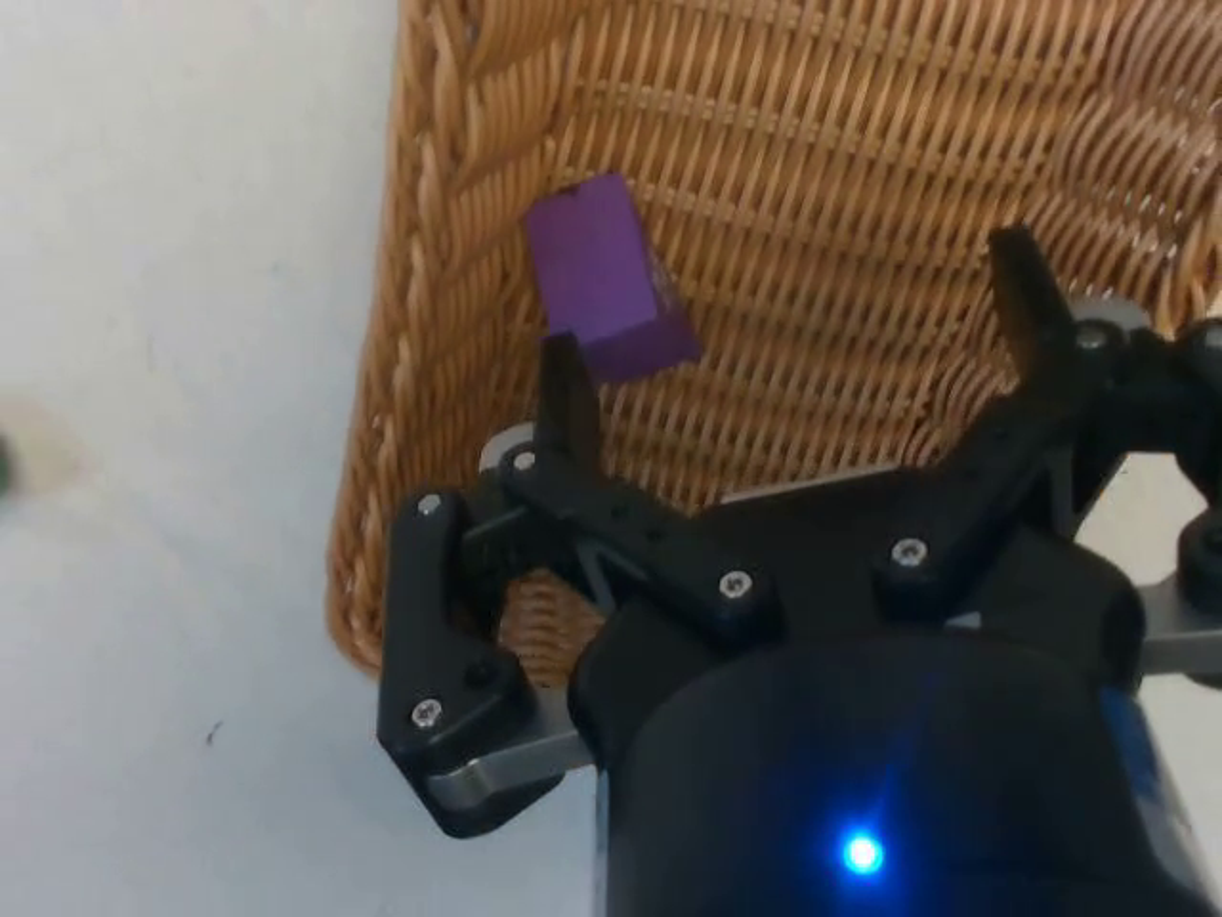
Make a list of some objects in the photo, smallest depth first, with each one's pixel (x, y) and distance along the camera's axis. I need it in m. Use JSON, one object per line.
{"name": "purple box", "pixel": [600, 279], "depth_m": 0.305}
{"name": "brown wicker basket", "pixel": [821, 184], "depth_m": 0.317}

